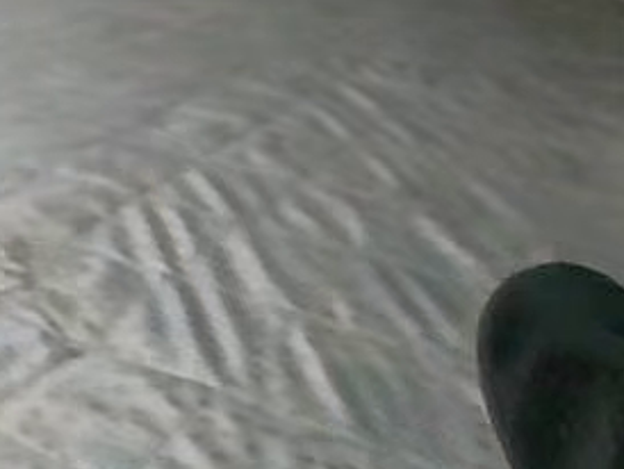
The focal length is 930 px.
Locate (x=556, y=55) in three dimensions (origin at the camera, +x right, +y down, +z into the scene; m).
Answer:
(0.267, -0.198, 1.103)

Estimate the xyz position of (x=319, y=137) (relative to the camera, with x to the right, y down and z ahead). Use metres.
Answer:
(0.004, -0.087, 0.859)

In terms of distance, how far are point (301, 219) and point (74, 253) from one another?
0.176 meters

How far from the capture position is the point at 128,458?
18.46 inches

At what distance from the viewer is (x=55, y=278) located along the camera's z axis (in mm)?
619

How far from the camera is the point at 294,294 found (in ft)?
2.039

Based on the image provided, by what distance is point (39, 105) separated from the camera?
2.919 feet

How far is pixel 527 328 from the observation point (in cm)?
9.6

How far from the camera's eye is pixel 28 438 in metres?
0.475

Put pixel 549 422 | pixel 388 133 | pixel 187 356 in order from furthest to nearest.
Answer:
pixel 388 133
pixel 187 356
pixel 549 422

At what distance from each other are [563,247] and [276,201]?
8.40 inches

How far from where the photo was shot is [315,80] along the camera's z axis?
99.2 cm

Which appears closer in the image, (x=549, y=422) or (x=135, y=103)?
(x=549, y=422)

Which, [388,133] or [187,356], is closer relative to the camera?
[187,356]

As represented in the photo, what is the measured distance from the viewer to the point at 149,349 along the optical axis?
0.553 meters

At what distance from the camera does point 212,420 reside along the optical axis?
50.0 cm

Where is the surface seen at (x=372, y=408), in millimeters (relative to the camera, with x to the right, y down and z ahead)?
(32, 97, 523)

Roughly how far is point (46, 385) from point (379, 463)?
0.191 meters

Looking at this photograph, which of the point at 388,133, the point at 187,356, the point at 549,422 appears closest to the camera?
the point at 549,422

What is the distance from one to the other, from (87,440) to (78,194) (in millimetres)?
299

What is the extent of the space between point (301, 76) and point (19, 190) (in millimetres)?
377

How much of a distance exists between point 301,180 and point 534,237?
187 millimetres
